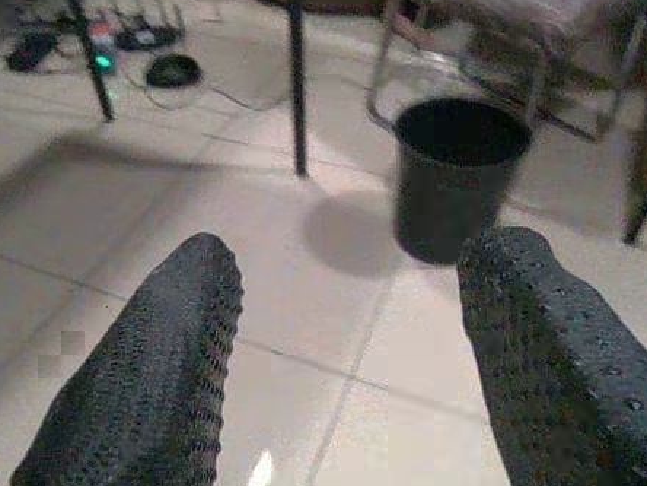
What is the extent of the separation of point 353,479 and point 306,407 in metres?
0.131

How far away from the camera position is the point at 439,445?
91.7 cm

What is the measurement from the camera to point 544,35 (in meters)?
1.048

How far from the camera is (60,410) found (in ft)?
0.200

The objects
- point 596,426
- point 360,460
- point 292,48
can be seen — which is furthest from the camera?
point 292,48

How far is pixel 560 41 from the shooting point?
104.6 centimetres

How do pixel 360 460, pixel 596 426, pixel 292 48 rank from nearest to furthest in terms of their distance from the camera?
pixel 596 426 < pixel 360 460 < pixel 292 48

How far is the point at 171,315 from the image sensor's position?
7.1 centimetres

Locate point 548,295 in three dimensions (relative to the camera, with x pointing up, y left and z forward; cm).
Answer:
(-0.6, -2.7, 7.4)

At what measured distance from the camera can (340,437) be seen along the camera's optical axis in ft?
3.037

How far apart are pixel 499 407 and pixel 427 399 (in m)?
0.928

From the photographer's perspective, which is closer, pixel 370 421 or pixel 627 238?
pixel 370 421

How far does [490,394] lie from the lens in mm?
85

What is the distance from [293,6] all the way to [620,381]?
1.118 metres

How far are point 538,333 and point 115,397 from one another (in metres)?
0.048

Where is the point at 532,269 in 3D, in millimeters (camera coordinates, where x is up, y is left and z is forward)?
(-3, -28, 81)

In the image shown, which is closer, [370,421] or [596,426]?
[596,426]

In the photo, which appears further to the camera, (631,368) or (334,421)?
(334,421)

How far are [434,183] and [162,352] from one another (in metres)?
0.980

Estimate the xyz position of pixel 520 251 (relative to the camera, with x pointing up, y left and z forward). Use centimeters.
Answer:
(-0.1, -2.8, 8.7)

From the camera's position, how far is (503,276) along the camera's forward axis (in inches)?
3.36

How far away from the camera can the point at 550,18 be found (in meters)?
1.040
